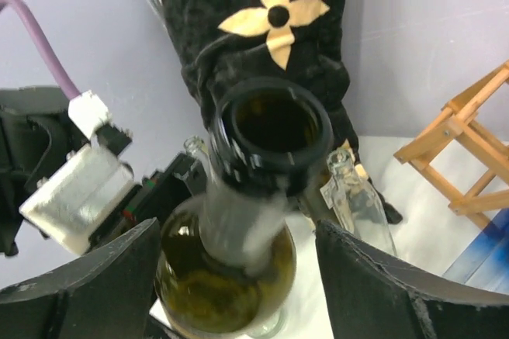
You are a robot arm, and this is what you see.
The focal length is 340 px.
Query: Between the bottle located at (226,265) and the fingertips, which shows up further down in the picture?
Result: The bottle located at (226,265) is further down in the picture.
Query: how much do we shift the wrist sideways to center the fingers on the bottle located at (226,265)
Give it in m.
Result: Best guess: 0.004 meters to the left.
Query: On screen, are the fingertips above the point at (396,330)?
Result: Yes.
